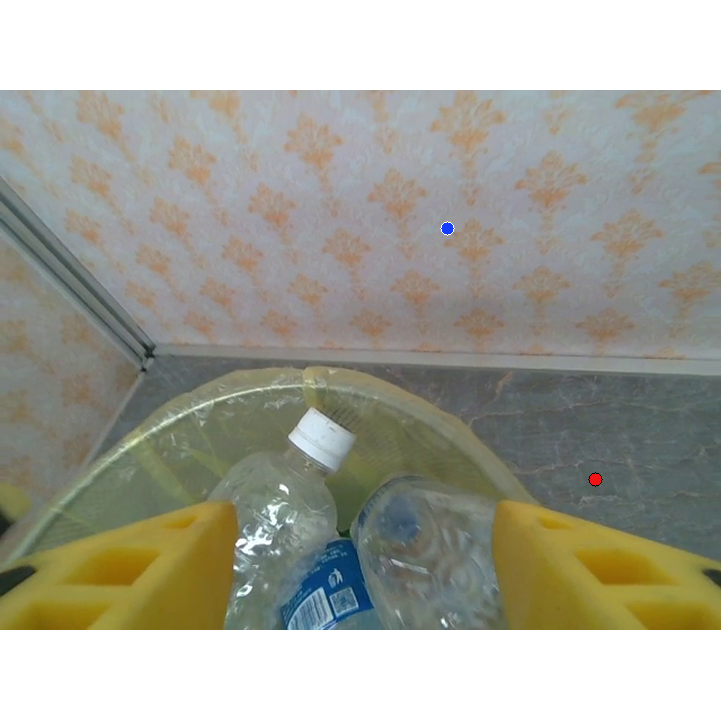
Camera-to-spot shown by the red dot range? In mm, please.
Around 437 millimeters
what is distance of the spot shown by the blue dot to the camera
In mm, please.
Around 455 millimeters
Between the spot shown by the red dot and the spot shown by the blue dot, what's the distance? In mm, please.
Around 294 millimeters
